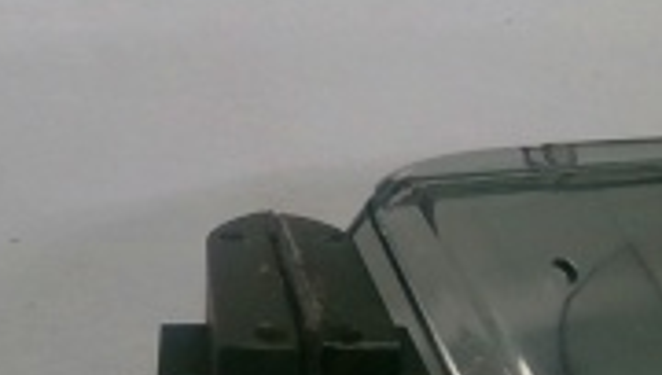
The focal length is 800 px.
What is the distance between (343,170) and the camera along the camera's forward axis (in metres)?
0.170

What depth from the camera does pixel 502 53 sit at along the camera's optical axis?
22.0cm

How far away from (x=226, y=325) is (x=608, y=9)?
8.12 inches

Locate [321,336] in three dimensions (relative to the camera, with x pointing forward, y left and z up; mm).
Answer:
(79, 1, -15)

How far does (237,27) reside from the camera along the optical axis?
0.605 feet

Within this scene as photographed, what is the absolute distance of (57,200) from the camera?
13.6cm

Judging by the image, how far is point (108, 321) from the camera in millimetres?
126

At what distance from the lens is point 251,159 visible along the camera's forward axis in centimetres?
16.2

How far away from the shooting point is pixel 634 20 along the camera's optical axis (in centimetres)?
25.7

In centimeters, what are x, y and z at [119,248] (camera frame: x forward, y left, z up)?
(13.5, 3.7, -1.0)

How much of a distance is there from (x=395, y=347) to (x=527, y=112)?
139mm

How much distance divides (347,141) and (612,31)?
0.110 meters

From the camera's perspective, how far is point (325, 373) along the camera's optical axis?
3.06 inches

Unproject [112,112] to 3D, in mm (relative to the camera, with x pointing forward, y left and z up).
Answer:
(154, 43, 15)

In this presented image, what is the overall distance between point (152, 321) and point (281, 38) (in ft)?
0.273

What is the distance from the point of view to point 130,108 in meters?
0.156

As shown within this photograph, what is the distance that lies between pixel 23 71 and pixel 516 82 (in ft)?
0.403

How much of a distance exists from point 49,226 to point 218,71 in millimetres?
57
